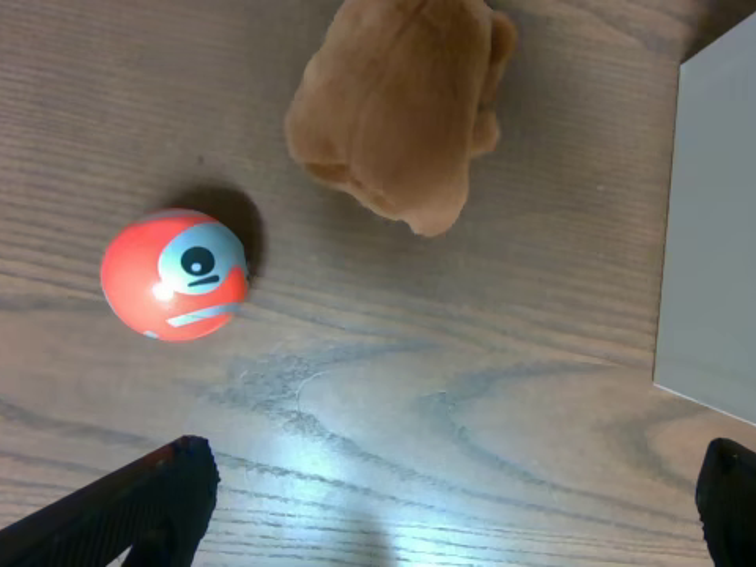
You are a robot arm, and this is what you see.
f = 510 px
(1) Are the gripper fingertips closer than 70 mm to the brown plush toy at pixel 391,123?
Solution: No
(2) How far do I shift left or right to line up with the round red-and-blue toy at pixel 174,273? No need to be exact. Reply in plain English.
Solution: 112 mm left, roughly.
